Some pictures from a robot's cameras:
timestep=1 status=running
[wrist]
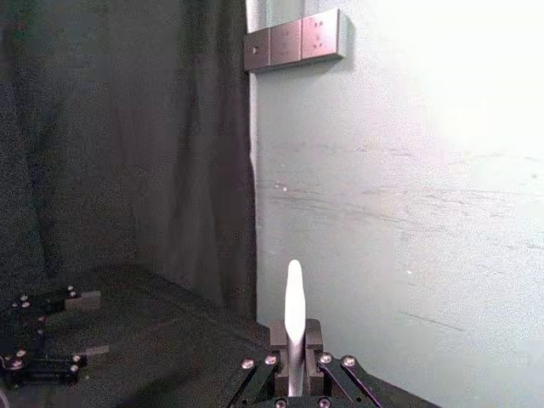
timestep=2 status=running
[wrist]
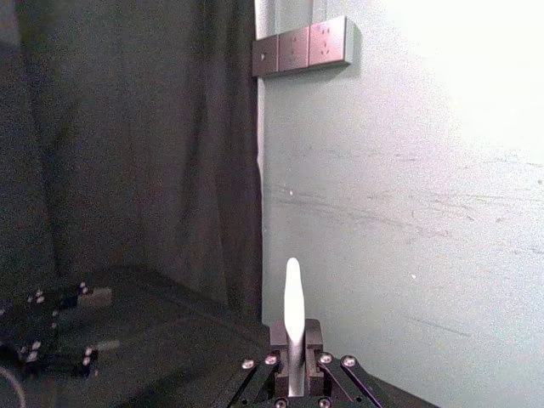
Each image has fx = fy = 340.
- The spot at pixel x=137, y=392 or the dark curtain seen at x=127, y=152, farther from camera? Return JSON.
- {"value": "dark curtain seen at x=127, y=152"}
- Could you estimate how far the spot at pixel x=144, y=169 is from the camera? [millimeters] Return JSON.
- {"value_mm": 806}
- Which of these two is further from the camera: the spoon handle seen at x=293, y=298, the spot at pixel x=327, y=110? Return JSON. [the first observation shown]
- {"value": "spot at pixel x=327, y=110"}
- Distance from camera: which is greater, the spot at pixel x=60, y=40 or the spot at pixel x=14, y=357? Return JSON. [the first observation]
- {"value": "spot at pixel x=60, y=40"}
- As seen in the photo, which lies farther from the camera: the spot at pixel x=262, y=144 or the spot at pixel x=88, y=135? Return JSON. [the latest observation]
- {"value": "spot at pixel x=262, y=144"}
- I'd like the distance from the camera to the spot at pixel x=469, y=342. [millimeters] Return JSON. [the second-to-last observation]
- {"value_mm": 627}
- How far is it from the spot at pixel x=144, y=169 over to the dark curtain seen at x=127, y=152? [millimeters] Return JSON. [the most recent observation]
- {"value_mm": 54}
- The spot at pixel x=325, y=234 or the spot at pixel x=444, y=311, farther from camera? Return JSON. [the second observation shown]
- {"value": "spot at pixel x=325, y=234"}
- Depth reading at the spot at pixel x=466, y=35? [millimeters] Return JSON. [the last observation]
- {"value_mm": 580}
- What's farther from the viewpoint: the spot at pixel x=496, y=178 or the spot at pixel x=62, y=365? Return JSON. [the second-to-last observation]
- {"value": "spot at pixel x=496, y=178"}
